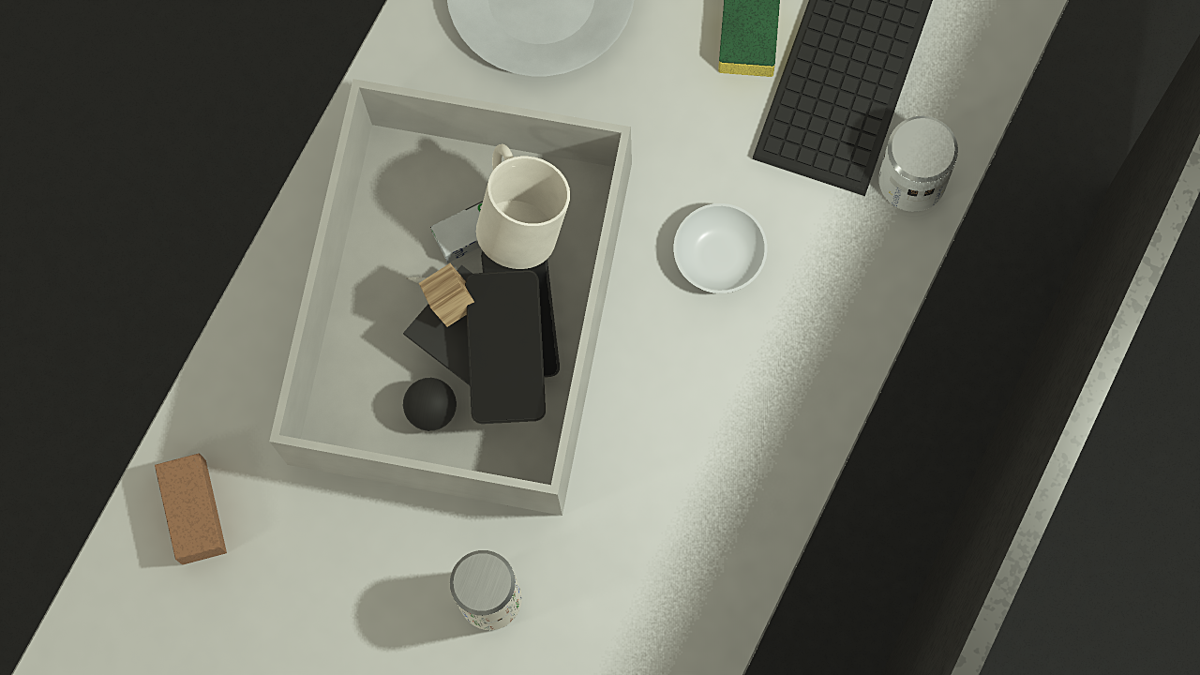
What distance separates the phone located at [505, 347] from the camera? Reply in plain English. I'd say 2.44 m.
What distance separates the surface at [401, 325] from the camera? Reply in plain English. I'd say 2.53 m.
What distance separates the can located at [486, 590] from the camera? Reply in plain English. I'd say 2.34 m.
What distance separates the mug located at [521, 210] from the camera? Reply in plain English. I'd say 2.51 m.
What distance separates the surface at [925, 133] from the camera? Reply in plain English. I'd say 2.46 m.
